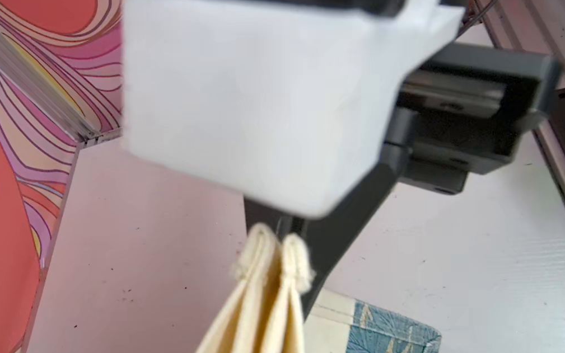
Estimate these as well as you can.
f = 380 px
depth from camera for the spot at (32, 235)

approx. 611 mm

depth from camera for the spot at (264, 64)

approx. 55 mm

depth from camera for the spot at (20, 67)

approx. 629 mm

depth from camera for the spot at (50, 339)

approx. 506 mm

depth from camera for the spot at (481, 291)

approx. 412 mm

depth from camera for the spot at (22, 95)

approx. 650 mm

